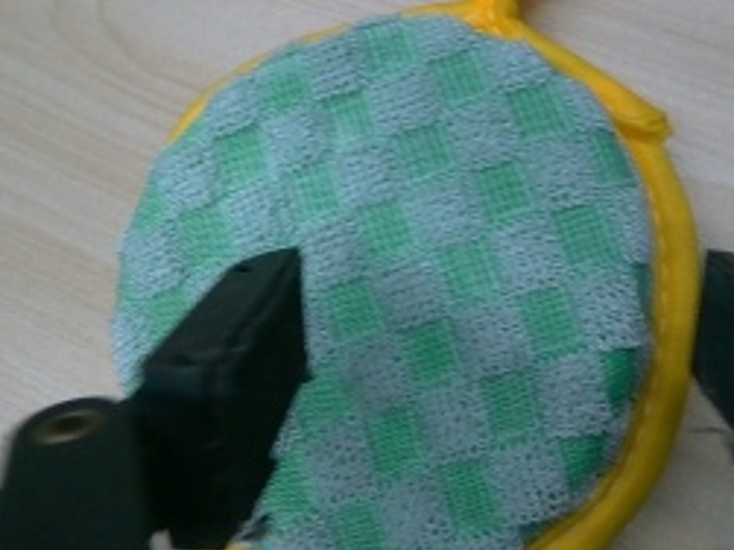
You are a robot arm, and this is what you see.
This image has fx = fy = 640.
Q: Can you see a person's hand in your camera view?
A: No, there is no person's hand in view.
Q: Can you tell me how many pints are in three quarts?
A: There are six pints in three quarts.
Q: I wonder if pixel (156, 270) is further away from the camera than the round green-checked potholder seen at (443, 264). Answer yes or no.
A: Yes
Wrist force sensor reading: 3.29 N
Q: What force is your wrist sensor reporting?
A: My wrist sensor is reporting 3.29 N.
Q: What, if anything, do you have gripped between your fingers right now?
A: Nothing is clearly gripped.
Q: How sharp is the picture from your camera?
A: The picture is rather soft and blurry, with little fine detail.
